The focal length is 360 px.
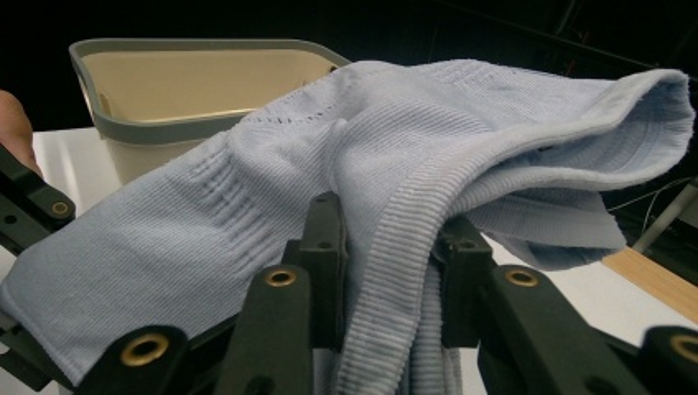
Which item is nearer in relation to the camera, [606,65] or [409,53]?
[606,65]

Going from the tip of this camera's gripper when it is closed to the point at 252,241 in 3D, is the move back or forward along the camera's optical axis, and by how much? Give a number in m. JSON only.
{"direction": "forward", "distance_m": 0.020}

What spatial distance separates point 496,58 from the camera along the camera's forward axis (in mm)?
1377

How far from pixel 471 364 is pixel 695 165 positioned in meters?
1.527

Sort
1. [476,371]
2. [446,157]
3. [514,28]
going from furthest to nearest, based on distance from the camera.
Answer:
[514,28], [476,371], [446,157]

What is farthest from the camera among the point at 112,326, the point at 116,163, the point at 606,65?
the point at 606,65

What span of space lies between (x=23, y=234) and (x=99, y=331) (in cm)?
4.9

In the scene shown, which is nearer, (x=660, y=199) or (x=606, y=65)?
(x=606, y=65)

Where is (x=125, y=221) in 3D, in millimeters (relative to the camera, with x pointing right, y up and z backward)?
(-81, -9, -130)

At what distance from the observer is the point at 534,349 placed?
5.2cm

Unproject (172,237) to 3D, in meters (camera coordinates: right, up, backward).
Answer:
(-0.063, -0.014, -0.128)

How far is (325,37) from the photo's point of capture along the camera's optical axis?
3.888 ft

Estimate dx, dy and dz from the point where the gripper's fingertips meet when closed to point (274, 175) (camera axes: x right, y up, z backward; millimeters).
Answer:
(-37, 15, -22)

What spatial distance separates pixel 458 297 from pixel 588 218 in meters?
0.079

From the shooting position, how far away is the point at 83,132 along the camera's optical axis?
1.215 feet

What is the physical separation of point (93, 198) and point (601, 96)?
13.87 inches

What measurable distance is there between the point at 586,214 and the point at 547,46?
3.499 feet

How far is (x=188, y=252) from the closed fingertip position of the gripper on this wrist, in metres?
0.067

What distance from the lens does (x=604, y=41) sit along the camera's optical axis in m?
1.526

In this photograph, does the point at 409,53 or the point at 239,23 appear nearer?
the point at 239,23

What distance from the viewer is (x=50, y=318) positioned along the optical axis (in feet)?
0.373

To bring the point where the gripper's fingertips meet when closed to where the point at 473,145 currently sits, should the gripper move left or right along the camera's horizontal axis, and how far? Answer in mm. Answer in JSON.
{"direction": "right", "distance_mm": 24}

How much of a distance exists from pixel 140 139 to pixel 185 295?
0.158 metres

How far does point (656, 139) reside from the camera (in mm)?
135

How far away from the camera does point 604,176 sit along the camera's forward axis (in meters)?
0.109

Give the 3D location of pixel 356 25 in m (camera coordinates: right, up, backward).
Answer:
(0.028, 0.598, -1.240)

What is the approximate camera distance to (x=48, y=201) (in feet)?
0.476
